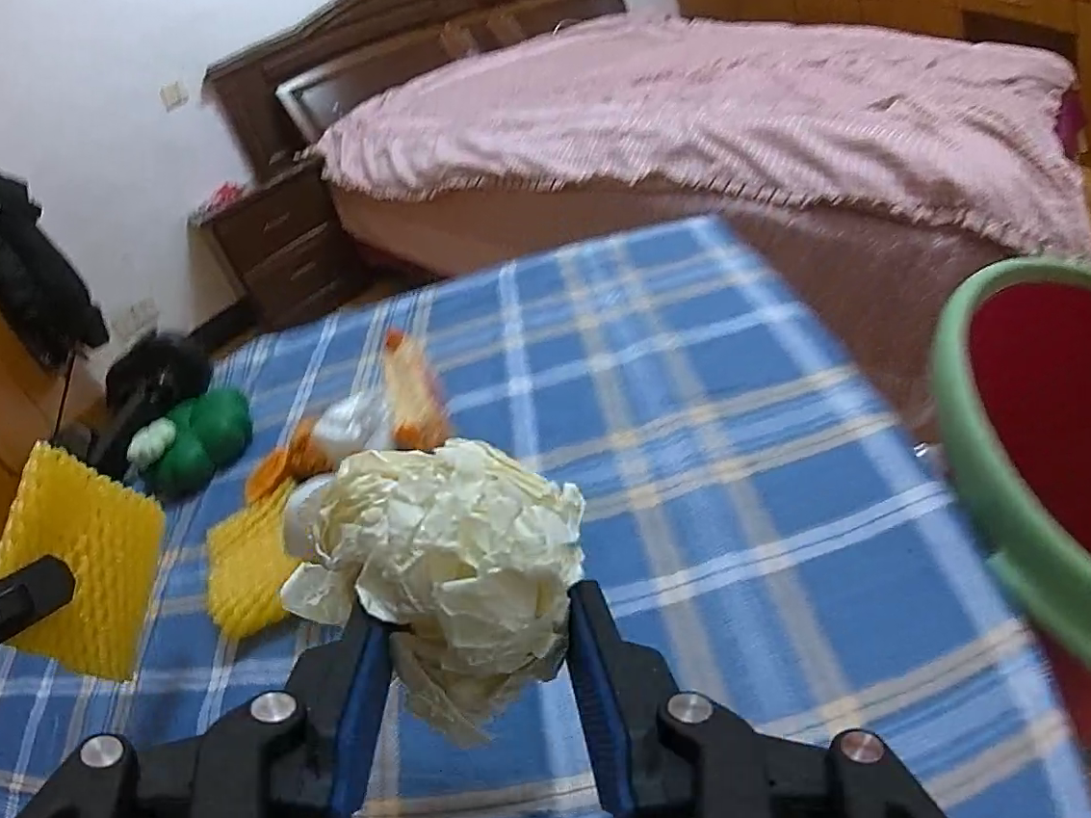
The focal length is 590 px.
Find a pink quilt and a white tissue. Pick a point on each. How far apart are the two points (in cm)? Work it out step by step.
Pink quilt: at (910, 128), depth: about 53.9 cm
White tissue: at (455, 545), depth: about 9.9 cm
Difference in the image plane: about 72.5 cm
Depth difference = 53.9 - 9.9 = 44.0 cm
Distance = sqrt(difference in the image plane^2 + depth difference^2) = sqrt(72.5^2 + 44.0^2) = 84.8 cm
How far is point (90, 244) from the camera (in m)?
1.681
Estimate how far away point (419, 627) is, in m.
0.103
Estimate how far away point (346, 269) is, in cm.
191.6
